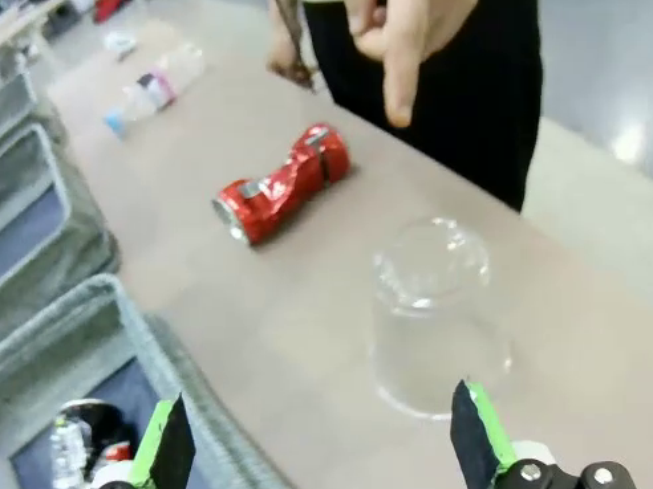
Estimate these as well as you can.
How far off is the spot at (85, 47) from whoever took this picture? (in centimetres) 387.4
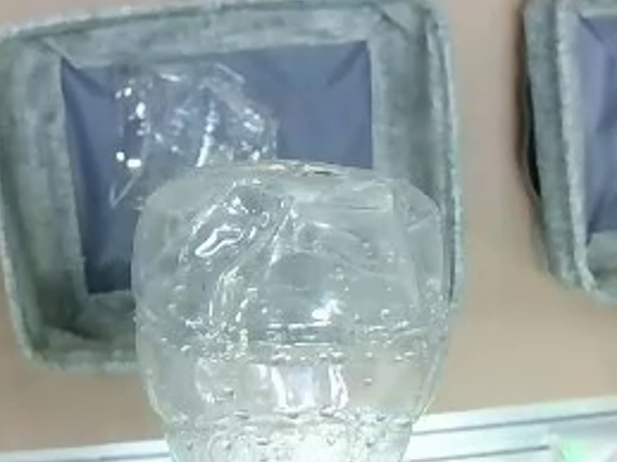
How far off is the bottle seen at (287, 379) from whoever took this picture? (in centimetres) 12.4
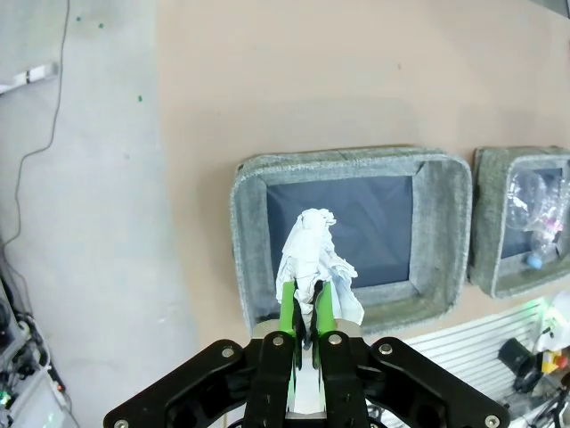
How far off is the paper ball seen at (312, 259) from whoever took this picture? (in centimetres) 13.9
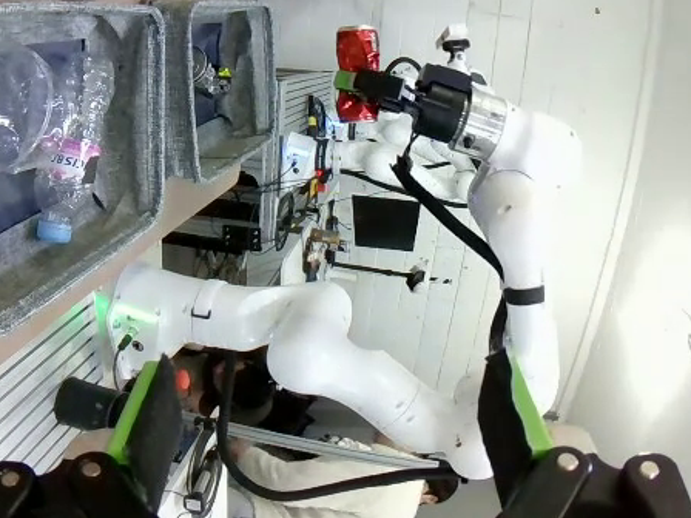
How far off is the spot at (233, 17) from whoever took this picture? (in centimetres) 78.9
